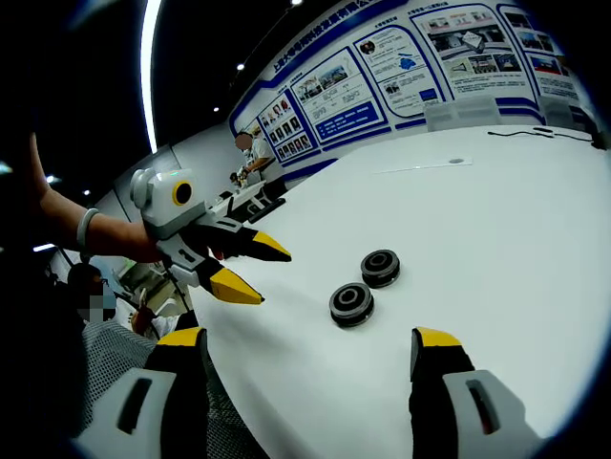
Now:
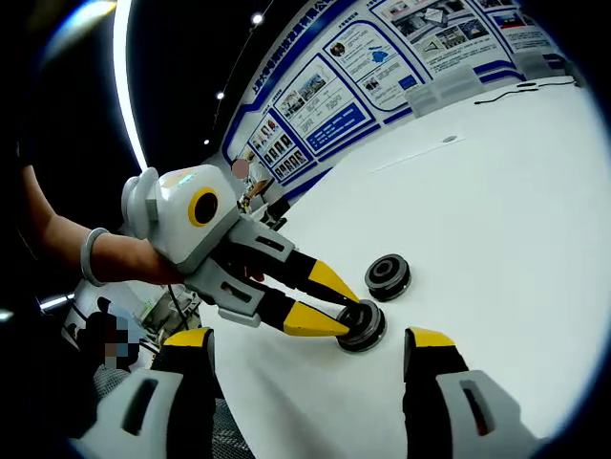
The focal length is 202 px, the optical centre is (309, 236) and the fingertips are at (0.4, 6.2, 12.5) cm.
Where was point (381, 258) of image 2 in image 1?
[377, 251]
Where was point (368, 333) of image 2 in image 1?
[358, 311]
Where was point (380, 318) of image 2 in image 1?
[370, 301]
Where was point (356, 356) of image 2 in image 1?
[345, 330]
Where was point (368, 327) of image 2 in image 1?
[360, 306]
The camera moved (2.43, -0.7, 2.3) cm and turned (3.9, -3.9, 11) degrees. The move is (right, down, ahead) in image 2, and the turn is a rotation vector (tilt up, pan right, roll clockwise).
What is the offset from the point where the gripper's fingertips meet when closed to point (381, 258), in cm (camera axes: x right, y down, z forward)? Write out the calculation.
In image 1: (377, 251)
Lens distortion: small
Corrected for the turn = (377, 251) rotated by (-3.9, 3.9, -11) degrees = (396, 250)
Shift in x = 396 - 381 = 15 px
Pixels from centre = 396 - 309 = 87 px
Depth = (focal length * move right - pixels from centre * move ahead) / shift = (202 * 2.43 - 87 * 2.3) / 15 = (490.86 - 200.1) / 15 = 290.76 / 15 = 19.4 cm
Right of the camera: about 7.3 cm
Down from the camera: about 2.2 cm
Offset = (right, down, depth) - fingertips = (7.3, 2.2, 19.4) - (0.4, 6.2, 12.5) = (6.9, -4.0, 6.9) cm
If I closed now, would that point be between the fingertips? no
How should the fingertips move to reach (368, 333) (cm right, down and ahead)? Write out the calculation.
In image 1: (358, 311)
Lens distortion: large, but it has little effect on this depth
Corrected for the turn = (358, 311) rotated by (-3.9, 3.9, -11) degrees = (390, 316)
Shift in x = 390 - 368 = 22 px
Pixels from centre = 390 - 309 = 81 px
Depth = (focal length * move right - pixels from centre * move ahead) / shift = (202 * 2.43 - 81 * 2.3) / 22 = (490.86 - 186.3) / 22 = 304.56 / 22 = 13.8 cm
Right of the camera: about 4.5 cm
Down from the camera: about 7.3 cm
Offset = (right, down, depth) - fingertips = (4.5, 7.3, 13.8) - (0.4, 6.2, 12.5) = (4.1, 1.1, 1.3) cm
If I closed now, would that point be between the fingertips? maybe
